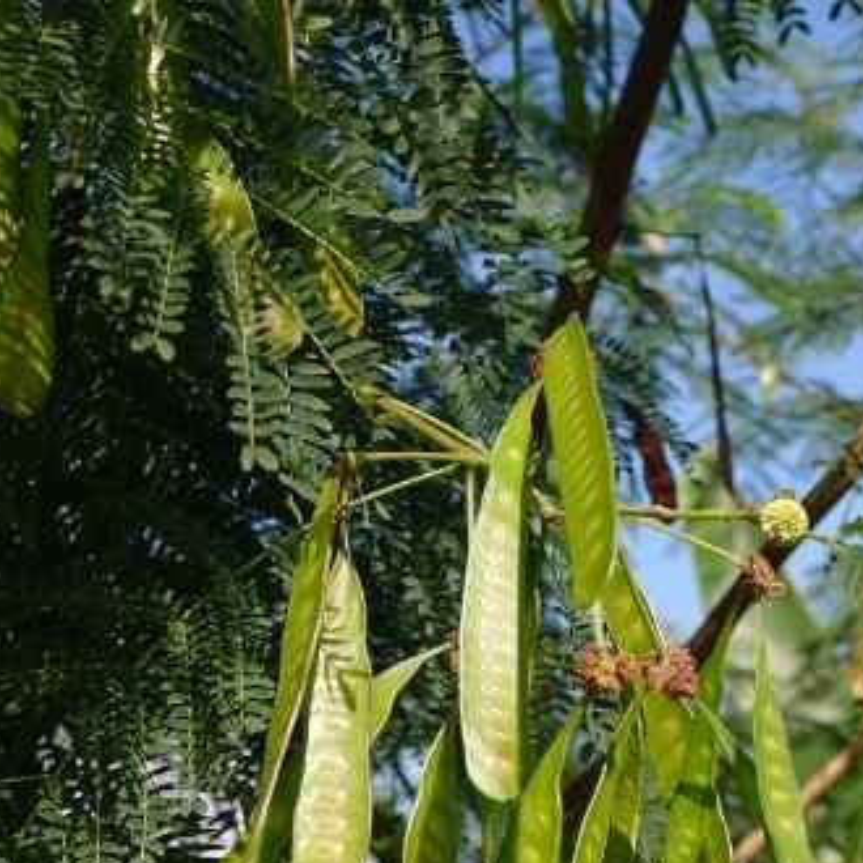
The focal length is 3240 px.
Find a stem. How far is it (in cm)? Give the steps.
Position in the image: (689, 513)
Opposite edges: (615, 508), (757, 516)
Apparent span = sqrt((757 - 615)^2 + (516 - 508)^2) = 142 px
Physical span ≈ 3.8 cm
Distance = focal length * physical span / apparent span = 3240 * 3.8 / 142 = 86.7 cm
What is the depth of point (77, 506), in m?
1.115
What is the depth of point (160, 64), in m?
0.992
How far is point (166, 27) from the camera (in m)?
0.993
